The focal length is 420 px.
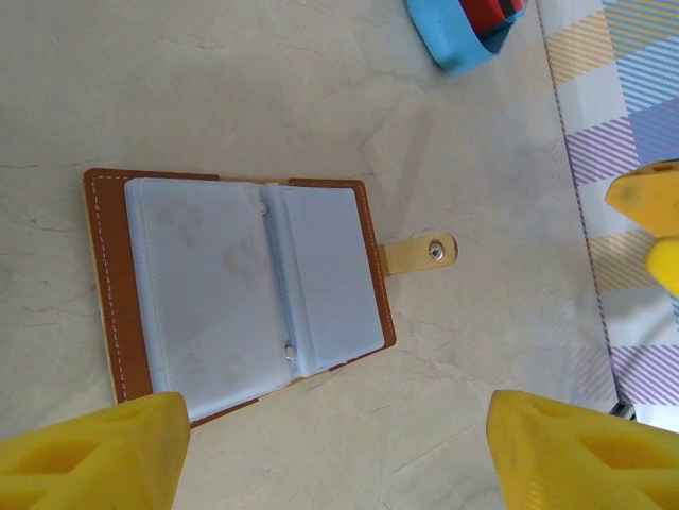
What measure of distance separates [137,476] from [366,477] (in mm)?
187

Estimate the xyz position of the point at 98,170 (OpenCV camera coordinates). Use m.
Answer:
(-0.087, -0.032, 0.152)

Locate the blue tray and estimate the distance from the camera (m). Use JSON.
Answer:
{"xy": [467, 32], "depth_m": 0.335}

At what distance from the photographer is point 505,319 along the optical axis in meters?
0.383

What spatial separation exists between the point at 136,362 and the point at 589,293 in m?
0.610

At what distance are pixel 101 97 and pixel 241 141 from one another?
0.213 feet

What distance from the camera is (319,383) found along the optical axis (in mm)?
219

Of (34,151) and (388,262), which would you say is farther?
(388,262)

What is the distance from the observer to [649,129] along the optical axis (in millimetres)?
617

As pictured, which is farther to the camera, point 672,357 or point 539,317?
point 672,357

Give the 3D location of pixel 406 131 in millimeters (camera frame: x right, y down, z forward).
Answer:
(57, -97, 321)

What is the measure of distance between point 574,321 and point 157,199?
52.1 cm

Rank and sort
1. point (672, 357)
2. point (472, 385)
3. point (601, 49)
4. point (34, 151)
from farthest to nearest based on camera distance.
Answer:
point (601, 49)
point (672, 357)
point (472, 385)
point (34, 151)

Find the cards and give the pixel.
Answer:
(493,13)

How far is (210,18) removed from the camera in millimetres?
210

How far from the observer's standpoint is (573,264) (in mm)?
551

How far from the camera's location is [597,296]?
66.9 cm

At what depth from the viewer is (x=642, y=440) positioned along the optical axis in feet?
0.223

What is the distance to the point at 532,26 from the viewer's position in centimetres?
62.4
